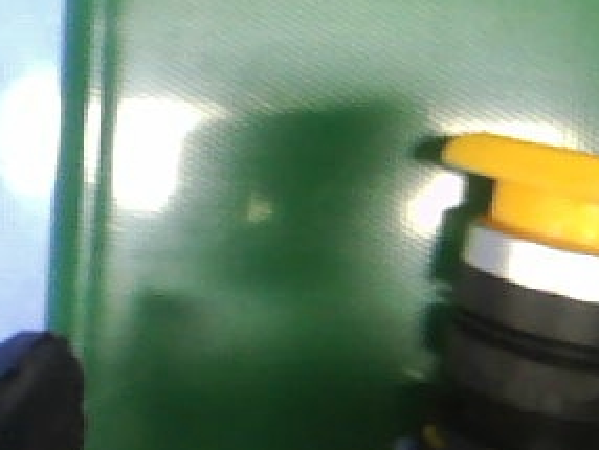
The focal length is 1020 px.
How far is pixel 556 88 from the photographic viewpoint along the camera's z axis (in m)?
0.15

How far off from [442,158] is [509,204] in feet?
0.07

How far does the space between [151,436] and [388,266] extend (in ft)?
0.14

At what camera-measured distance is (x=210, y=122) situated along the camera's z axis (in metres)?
0.16

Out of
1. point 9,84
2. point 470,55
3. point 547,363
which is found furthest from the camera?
point 9,84

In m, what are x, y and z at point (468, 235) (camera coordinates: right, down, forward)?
(0.024, 0.002, 0.142)

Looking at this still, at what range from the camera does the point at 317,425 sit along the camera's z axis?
0.526ft

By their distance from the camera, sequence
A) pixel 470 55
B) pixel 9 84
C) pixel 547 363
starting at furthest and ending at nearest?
pixel 9 84
pixel 470 55
pixel 547 363

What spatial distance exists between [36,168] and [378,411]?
0.10 m

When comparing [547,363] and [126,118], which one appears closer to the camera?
[547,363]

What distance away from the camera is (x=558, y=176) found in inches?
5.07

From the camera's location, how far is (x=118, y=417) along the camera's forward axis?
162 mm

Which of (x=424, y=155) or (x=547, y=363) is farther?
(x=424, y=155)

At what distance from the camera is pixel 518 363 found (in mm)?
130

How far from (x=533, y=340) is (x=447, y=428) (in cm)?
1.6

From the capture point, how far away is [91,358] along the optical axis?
0.16m

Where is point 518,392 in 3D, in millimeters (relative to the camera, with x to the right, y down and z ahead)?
(28, 21, 130)

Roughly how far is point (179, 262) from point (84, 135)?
2.4 cm

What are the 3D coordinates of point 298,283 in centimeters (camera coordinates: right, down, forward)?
(0.0, 0.9, 15.9)

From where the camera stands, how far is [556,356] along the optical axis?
12.9 cm

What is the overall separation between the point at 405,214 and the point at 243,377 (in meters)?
0.04

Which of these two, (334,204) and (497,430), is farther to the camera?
(334,204)

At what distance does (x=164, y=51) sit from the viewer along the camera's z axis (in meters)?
0.16
